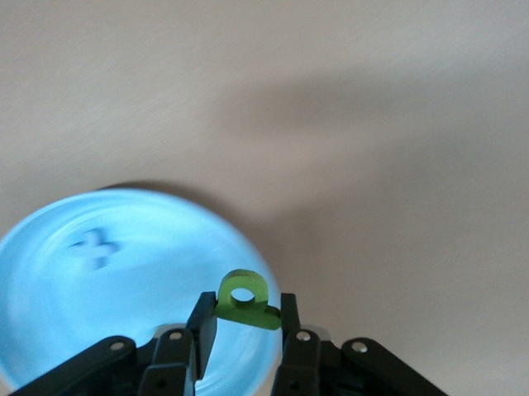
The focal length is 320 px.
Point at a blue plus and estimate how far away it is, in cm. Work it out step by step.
Pixel: (92, 247)
Edge pixels: (86, 257), (104, 238)
Span in pixels = √((104 - 86)² + (257 - 238)²) = 26 px
Real span ≈ 1.8 cm
Depth = focal length × real span / span in pixels = 320 × 1.8 / 26 = 22.2 cm
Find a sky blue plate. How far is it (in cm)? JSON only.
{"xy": [103, 263], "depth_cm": 22.6}
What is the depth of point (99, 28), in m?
0.192
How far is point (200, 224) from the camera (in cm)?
21.6
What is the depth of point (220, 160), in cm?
21.7
